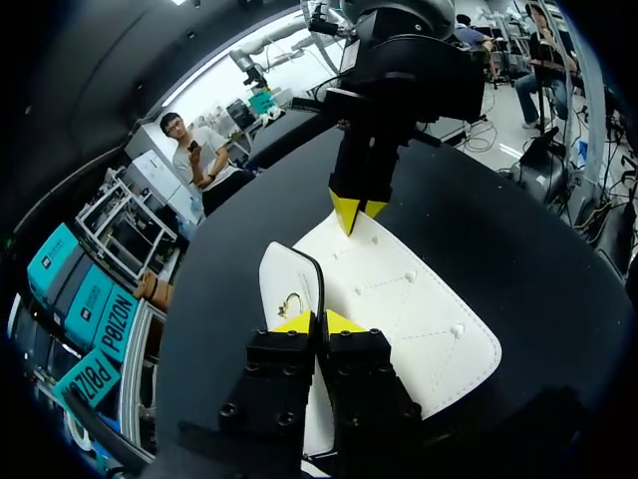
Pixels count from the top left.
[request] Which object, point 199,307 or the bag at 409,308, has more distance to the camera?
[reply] Point 199,307
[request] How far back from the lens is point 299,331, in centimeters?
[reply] Around 9.4 centimeters
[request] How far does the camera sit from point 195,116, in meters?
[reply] Around 3.824 meters
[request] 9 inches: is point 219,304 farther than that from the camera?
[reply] Yes
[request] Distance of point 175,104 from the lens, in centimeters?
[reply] Around 346.7 centimeters
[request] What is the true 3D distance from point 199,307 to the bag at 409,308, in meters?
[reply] Around 0.371 meters
